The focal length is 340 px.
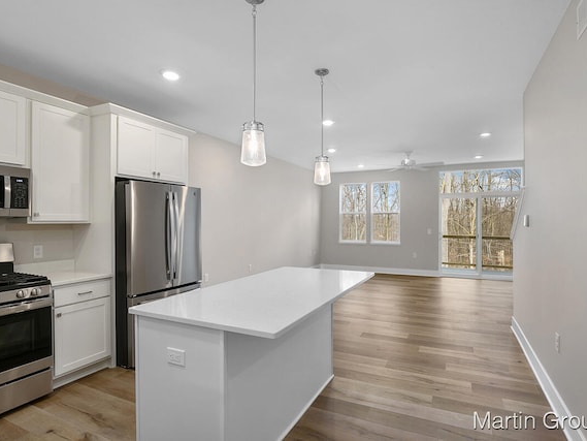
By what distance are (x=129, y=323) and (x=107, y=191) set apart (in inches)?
47.4

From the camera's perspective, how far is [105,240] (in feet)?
10.3

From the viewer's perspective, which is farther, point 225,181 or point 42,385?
point 225,181

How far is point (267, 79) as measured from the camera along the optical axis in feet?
10.4

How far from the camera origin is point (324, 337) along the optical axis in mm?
2773

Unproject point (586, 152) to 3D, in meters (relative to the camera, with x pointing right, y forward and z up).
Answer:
(1.63, 1.90, 0.38)

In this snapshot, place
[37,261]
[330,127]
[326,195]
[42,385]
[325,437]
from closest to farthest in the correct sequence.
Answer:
[325,437], [42,385], [37,261], [330,127], [326,195]

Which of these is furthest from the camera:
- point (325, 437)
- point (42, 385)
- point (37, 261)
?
point (37, 261)

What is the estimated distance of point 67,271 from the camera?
322 centimetres

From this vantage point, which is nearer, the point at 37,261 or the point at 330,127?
the point at 37,261

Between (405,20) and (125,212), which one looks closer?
(405,20)

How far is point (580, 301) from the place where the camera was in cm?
197

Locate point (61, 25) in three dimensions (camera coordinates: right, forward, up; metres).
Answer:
(-1.54, 2.28, 1.29)

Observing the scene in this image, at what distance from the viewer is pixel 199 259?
3.86 meters

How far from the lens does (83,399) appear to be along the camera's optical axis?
2.59 meters

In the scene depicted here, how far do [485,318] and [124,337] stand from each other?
14.3 feet

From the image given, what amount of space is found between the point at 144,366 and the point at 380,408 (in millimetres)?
1642

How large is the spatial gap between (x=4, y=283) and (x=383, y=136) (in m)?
4.80

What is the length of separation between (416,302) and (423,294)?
2.03ft

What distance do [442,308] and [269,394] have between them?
3.99m

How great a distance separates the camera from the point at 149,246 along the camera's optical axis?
323 centimetres

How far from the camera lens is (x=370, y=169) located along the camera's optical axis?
8.61 metres

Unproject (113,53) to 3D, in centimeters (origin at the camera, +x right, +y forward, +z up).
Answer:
(-138, 265, 129)
